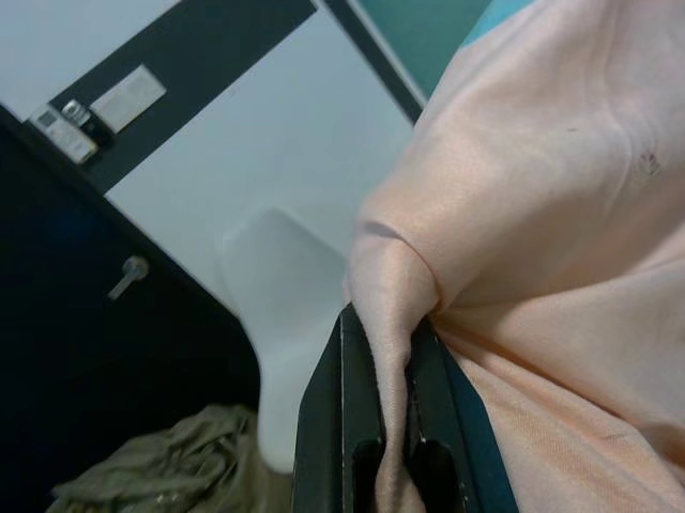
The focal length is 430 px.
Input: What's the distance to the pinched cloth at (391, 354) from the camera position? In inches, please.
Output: 3.1 inches
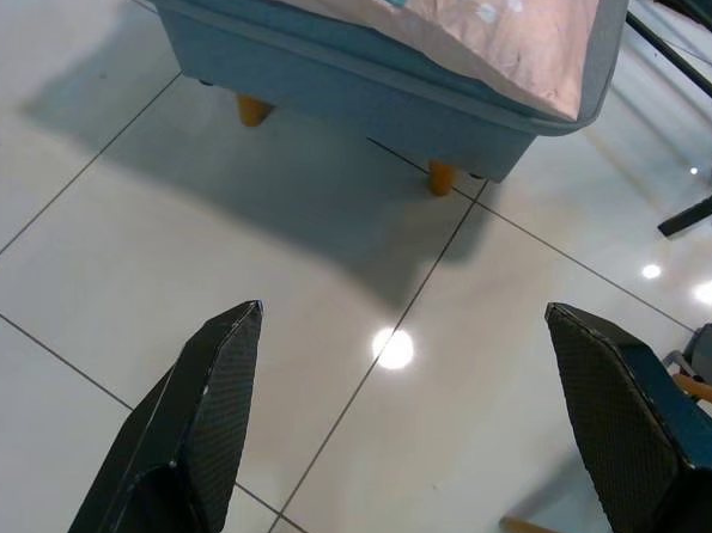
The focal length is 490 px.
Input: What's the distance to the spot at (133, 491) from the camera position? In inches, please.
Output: 2.5 inches
